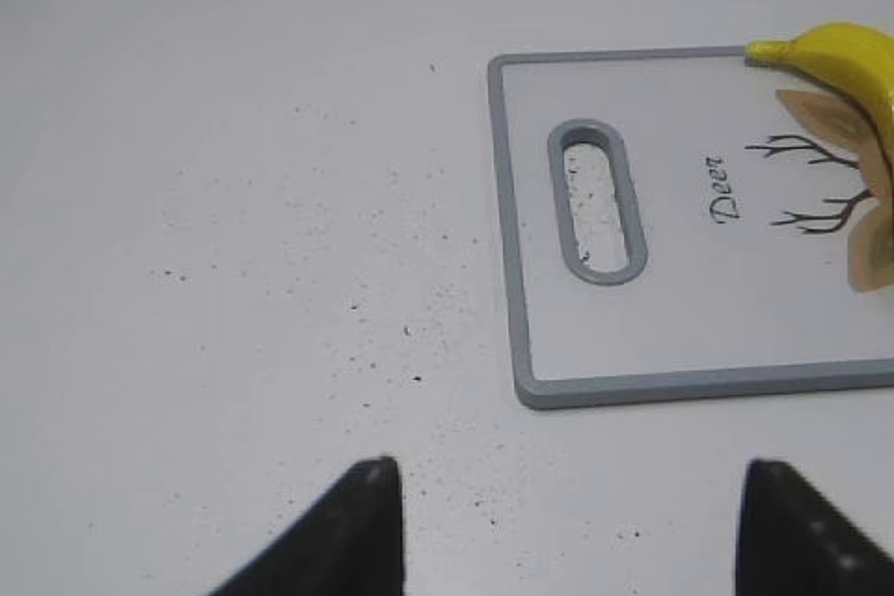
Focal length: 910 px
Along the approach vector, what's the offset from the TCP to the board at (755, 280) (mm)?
Around 300 mm.
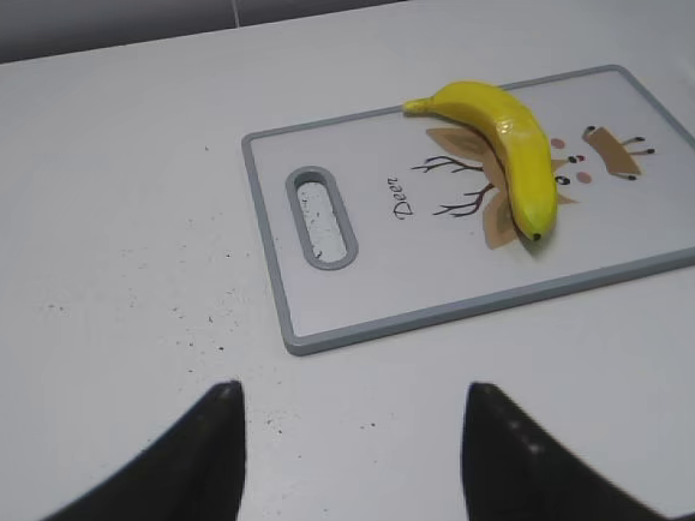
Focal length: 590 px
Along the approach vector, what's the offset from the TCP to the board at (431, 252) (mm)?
Around 307 mm.
